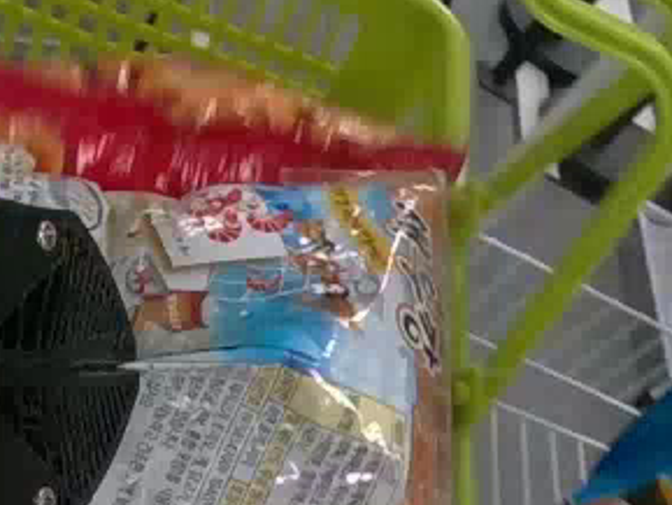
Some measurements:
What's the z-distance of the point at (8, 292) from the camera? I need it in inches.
The depth is 5.5 in.
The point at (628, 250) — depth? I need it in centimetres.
202.6 cm, roughly.
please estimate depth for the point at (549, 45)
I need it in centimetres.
The point at (549, 45) sits about 236.4 cm away.
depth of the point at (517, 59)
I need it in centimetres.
Somewhere near 226.3 cm.
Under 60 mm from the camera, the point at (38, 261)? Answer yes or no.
No.
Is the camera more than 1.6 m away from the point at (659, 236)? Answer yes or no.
Yes.
